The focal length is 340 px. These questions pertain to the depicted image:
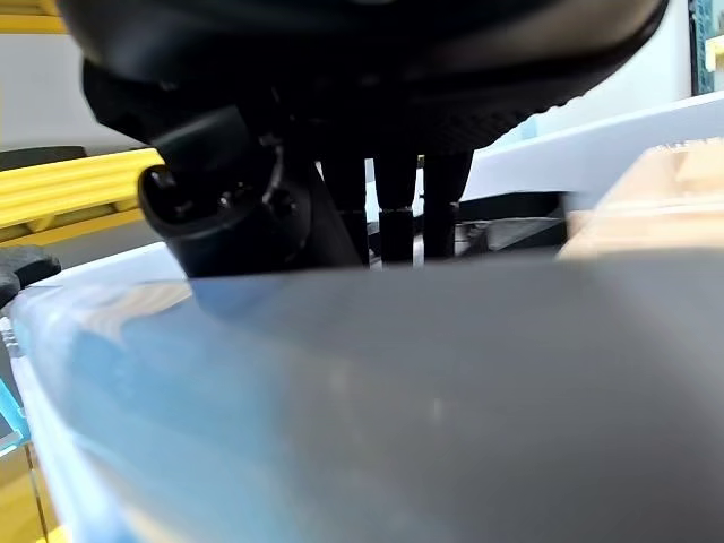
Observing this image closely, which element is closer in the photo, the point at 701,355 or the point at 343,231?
the point at 701,355

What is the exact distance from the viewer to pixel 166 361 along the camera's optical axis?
69mm

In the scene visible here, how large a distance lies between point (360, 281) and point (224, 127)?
0.036m

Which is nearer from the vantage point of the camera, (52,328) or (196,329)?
(196,329)

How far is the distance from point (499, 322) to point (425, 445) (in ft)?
0.082

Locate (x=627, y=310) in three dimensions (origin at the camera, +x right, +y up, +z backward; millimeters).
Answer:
(48, -5, -61)

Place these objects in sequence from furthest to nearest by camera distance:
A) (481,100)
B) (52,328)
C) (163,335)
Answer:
(52,328)
(163,335)
(481,100)

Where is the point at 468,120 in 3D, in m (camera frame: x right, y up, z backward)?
(0.017, 0.026, -0.055)

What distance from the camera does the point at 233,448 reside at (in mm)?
61

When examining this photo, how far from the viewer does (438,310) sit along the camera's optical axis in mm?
63

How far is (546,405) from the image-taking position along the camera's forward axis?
0.050 metres

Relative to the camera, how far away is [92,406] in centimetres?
7.7

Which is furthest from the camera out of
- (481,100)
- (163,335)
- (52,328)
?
(52,328)

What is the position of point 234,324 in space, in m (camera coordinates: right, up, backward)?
(-0.025, -0.008, -0.067)

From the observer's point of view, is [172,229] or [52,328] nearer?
[172,229]

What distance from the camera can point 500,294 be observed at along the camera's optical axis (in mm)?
66

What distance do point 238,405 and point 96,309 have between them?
0.178 feet

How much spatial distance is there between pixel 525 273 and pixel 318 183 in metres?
0.046

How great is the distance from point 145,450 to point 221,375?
0.080 ft

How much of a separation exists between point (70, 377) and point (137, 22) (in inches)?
3.30

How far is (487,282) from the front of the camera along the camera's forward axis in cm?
6.9

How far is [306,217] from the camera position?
0.211ft

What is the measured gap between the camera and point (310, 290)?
2.63 inches
